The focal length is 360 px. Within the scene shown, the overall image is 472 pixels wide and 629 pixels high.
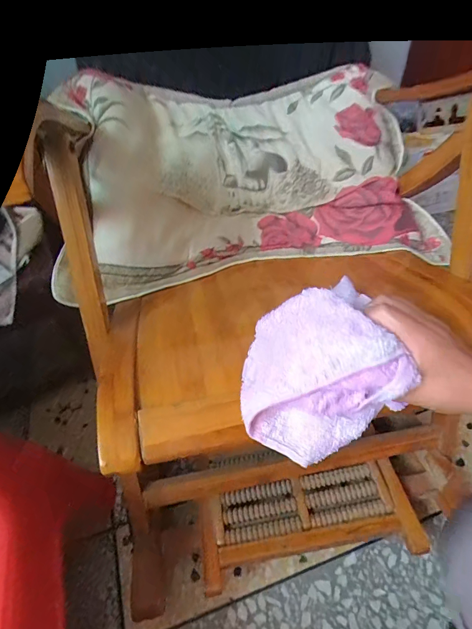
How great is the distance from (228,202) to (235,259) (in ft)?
0.327

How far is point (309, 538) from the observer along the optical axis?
1.682 ft

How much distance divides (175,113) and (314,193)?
272 mm

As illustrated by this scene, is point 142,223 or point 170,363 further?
point 142,223

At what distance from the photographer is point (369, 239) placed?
59.2 cm

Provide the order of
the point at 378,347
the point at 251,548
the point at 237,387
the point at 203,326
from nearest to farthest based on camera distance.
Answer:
the point at 378,347, the point at 237,387, the point at 203,326, the point at 251,548

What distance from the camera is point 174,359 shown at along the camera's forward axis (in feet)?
1.272

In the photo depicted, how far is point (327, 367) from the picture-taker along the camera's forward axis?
298mm

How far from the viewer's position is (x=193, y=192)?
1.931 feet

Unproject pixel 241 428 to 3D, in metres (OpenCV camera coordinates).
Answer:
(0.005, 0.107, 0.338)

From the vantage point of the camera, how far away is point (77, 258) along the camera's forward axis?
1.315 ft

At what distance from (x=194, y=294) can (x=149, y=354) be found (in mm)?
135

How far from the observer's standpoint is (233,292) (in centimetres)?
51.2

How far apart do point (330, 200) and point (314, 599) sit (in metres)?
0.628

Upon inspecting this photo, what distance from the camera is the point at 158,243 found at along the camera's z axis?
1.788ft

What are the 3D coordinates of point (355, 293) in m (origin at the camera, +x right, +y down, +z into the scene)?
(0.131, -0.023, 0.394)

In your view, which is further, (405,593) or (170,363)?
(405,593)

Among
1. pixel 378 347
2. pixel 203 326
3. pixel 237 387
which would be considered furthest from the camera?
pixel 203 326

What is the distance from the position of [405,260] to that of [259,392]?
0.349 meters

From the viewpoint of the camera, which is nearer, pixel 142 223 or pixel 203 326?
pixel 203 326

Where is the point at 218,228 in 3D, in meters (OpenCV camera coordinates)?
(-0.029, -0.141, 0.594)

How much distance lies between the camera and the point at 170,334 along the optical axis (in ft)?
1.408

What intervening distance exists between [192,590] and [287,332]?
0.487m
